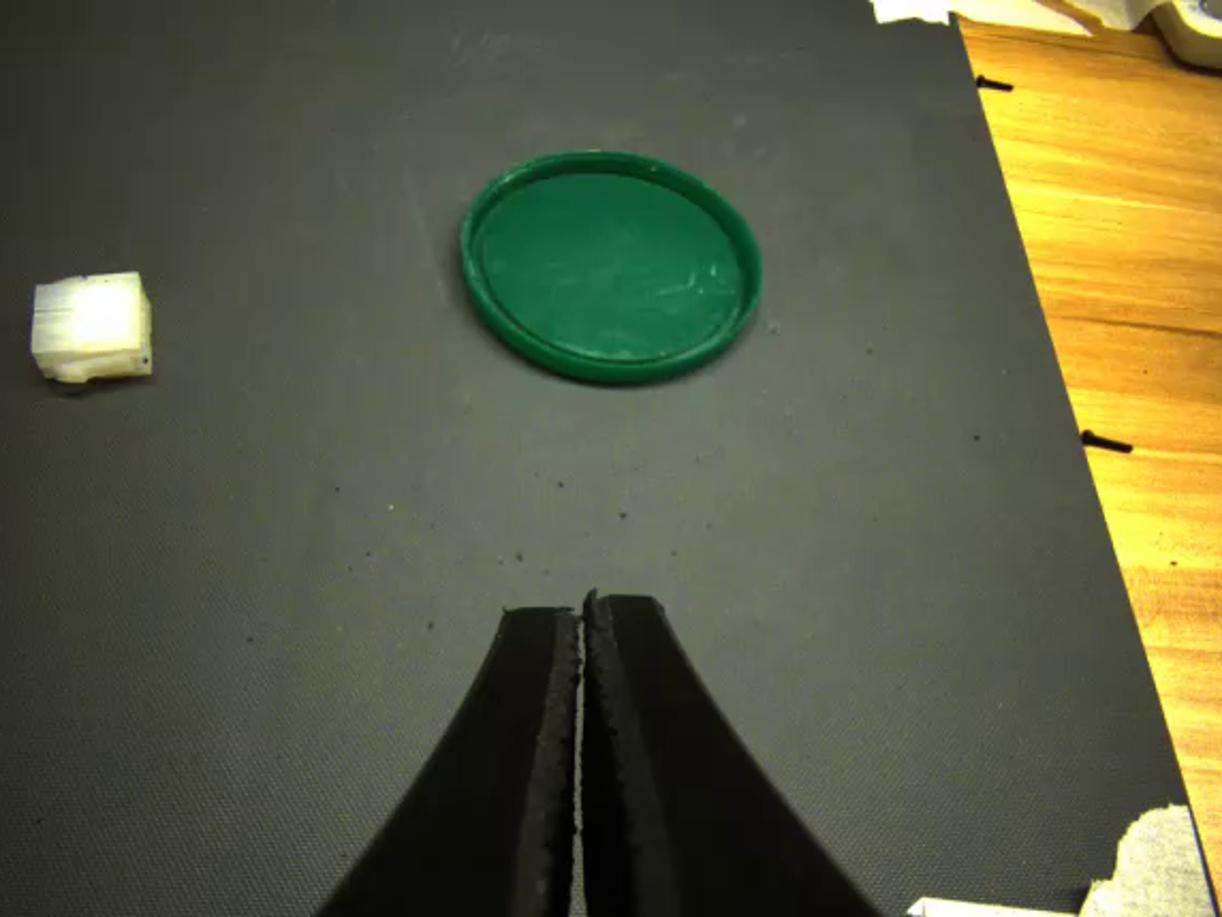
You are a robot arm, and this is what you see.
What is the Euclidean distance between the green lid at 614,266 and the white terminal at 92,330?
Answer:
Around 16.0 cm
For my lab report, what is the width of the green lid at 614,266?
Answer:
Around 9.7 cm
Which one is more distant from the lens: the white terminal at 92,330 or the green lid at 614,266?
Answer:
The green lid
